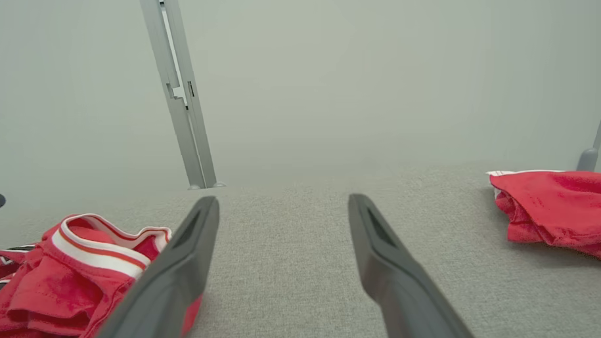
Let me know the depth of the jersey at (48, 293). Answer in centimetres. No need to be exact. Answer: about 19 cm
how far is the point at (203, 96) from the jersey at (48, 293) in real life
Answer in centimetres. No need to be exact. Answer: about 62 cm
Given the point at (435, 75) and the point at (578, 335), return the one farther from the camera. Answer: the point at (435, 75)
How far back from the lens is the point at (237, 142) (centimetres)? No need to be exact. Answer: about 80 cm
is the point at (203, 96) further away than 30 cm from cam
Reply YES or NO. Answer: YES
How far does the point at (87, 162) lie from the point of view of this shot (centimetres)? No need to be exact. Answer: about 80 cm
